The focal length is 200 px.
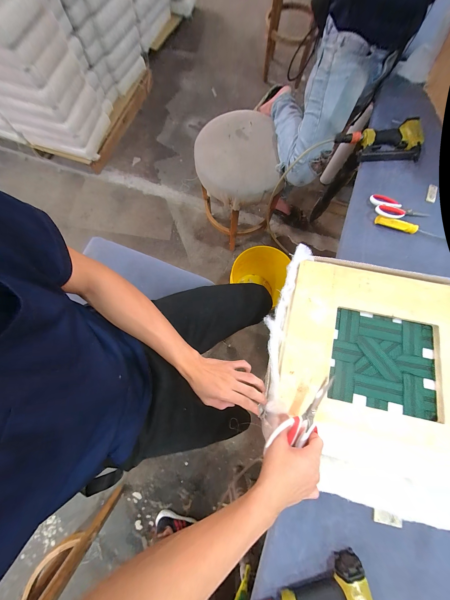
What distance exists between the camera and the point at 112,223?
1489mm

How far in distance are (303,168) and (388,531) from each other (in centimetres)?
109.0

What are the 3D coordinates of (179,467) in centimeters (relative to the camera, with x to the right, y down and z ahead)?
(-26.2, 96.5, 112.3)

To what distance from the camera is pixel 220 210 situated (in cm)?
153.0

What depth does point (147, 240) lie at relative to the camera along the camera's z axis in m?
1.464

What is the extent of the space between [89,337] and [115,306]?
0.062m

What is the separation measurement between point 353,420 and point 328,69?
105.4 centimetres

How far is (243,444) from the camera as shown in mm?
1176

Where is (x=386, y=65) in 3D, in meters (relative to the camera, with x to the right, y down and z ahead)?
(0.567, -0.823, 0.684)

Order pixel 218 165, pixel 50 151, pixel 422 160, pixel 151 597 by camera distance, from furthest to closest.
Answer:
pixel 50 151 → pixel 218 165 → pixel 422 160 → pixel 151 597

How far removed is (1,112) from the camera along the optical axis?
123.7 centimetres

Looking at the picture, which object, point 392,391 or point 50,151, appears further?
point 50,151

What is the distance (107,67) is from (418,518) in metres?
2.620

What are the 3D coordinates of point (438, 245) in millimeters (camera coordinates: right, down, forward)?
(618, -159, 566)

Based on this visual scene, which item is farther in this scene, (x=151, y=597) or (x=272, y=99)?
(x=272, y=99)

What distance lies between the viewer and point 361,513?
0.432 m

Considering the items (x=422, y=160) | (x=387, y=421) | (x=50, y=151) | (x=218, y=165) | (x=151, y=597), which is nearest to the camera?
(x=151, y=597)

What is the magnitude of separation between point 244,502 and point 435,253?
765 millimetres

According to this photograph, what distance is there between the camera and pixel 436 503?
14.33 inches

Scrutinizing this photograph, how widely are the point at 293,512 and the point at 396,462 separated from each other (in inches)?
9.58

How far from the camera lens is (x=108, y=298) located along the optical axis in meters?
0.336

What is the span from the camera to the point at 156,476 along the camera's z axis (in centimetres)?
109.3

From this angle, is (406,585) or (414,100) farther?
(414,100)
